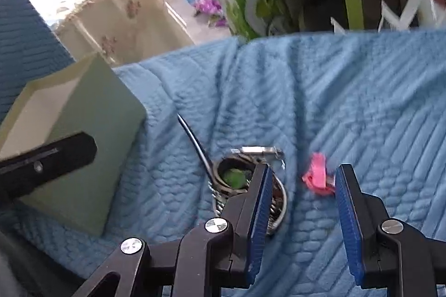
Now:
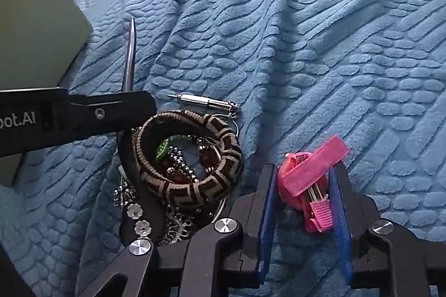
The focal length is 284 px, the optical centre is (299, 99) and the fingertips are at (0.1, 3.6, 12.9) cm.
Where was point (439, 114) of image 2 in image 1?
[399, 131]
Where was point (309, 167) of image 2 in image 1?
[314, 174]
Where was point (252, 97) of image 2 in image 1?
[289, 144]
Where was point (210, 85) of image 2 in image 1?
[259, 140]
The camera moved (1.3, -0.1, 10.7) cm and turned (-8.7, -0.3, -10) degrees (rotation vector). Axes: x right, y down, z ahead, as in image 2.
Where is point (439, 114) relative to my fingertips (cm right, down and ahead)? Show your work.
Same point in image 1: (399, 131)
Lens distortion: too large to triangulate
Depth ≈ 14.2 cm
Right of the camera ≈ 7.7 cm
Down from the camera ≈ 0.8 cm
Offset = (right, down, depth) − fingertips = (7.7, 0.8, 14.2) − (0.1, 3.6, 12.9) = (7.6, -2.8, 1.3) cm
Between the fingers? no
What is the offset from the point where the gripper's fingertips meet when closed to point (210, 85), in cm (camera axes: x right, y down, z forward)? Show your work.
Same point in image 1: (259, 140)
Lens distortion: small
Without the rotation = (259, 140) rotated by (8.7, 0.3, 10) degrees = (258, 89)
Parallax in x = 258 − 210 = 48 px
Pixels from centre = 258 − 299 = -41 px
Depth = (focal length × move right − pixels from centre × move ahead) / parallax = (284 × 1.3 − (-41) × 10.7) / 48 = (369.2 − (-438.7)) / 48 = 807.9 / 48 = 16.8 cm
Right of the camera ≈ -5.4 cm
Down from the camera ≈ -0.9 cm
Offset = (right, down, depth) − fingertips = (-5.4, -0.9, 16.8) − (0.1, 3.6, 12.9) = (-5.5, -4.5, 3.9) cm
Between the fingers? no
